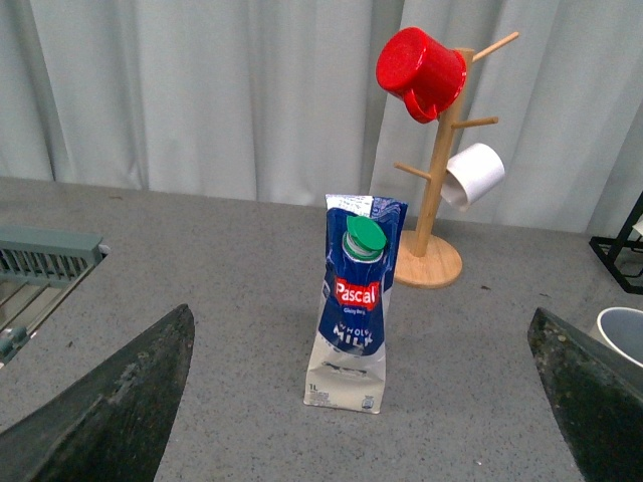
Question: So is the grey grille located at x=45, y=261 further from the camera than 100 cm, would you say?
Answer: No

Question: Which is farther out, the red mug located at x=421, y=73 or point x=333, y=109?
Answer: Point x=333, y=109

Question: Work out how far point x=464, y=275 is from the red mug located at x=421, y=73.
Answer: 30.6 cm

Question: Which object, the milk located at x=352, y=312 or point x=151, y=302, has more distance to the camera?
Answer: Point x=151, y=302

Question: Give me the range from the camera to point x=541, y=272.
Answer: 60.5 cm

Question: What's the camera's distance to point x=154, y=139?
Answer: 69.4 cm

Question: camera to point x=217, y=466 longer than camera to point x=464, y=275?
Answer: No

